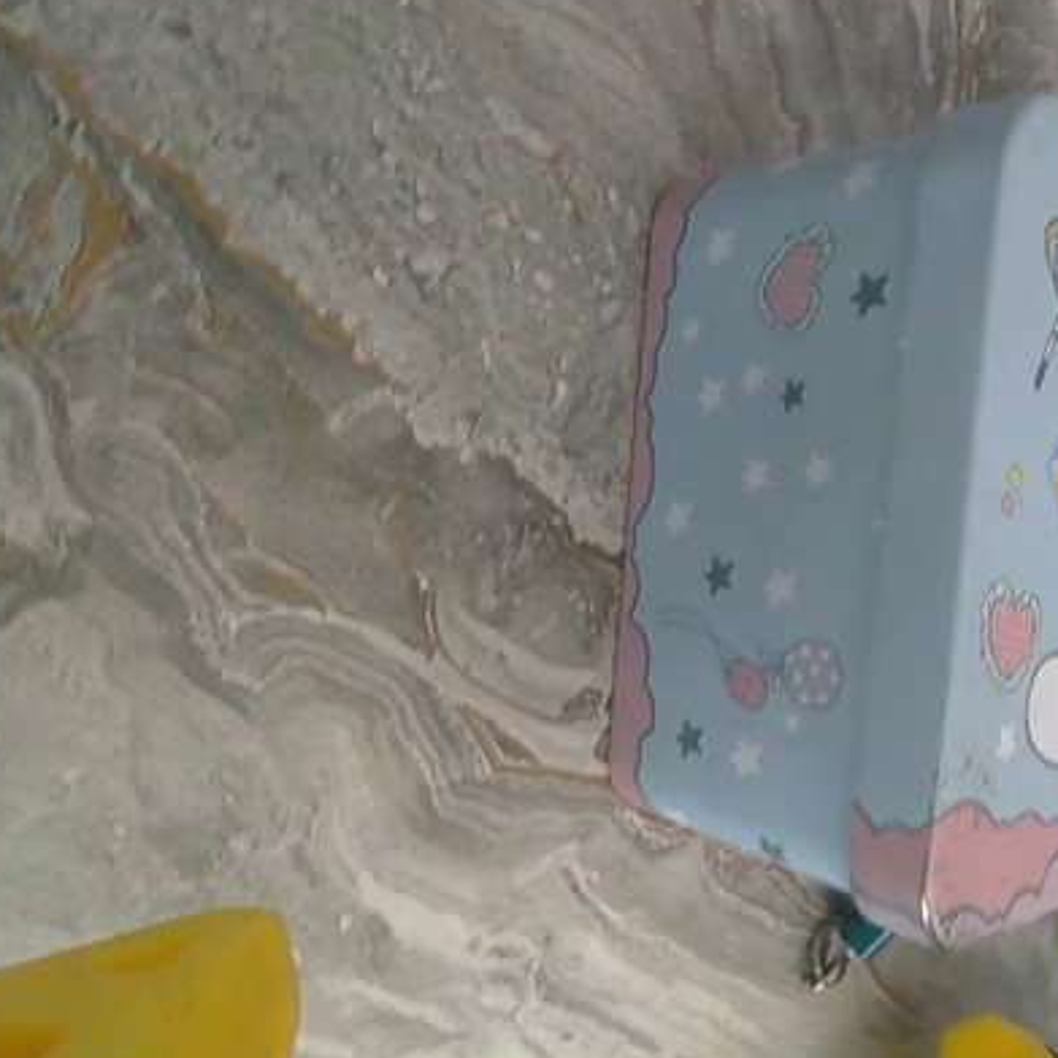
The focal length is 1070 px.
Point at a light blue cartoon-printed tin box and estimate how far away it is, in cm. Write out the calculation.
Position in the image: (989, 404)
Opposite edges: (934, 941), (1018, 101)
Span in pixels = √((1018 − 934)² + (941 − 101)²) = 844 px
Real span ≈ 12.2 cm
Distance = focal length × real span ÷ span in pixels = 1070 × 12.2 ÷ 844 = 15.5 cm
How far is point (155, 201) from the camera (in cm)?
14.0
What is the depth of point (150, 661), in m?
0.147
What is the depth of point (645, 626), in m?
0.201
